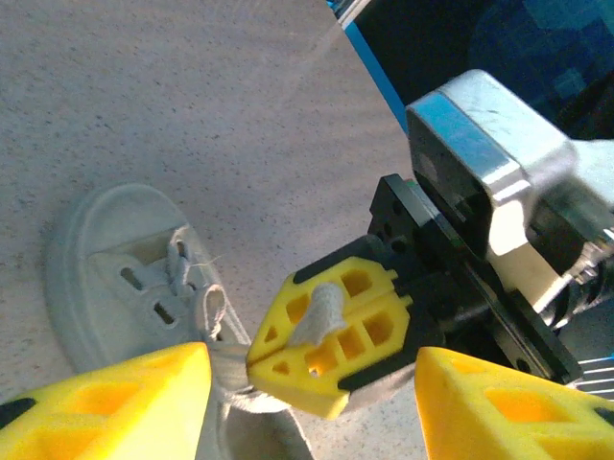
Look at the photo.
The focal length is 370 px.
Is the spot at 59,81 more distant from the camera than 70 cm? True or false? False.
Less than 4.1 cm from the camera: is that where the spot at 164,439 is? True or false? False.
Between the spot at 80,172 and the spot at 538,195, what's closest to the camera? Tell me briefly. The spot at 538,195, by the look of it.
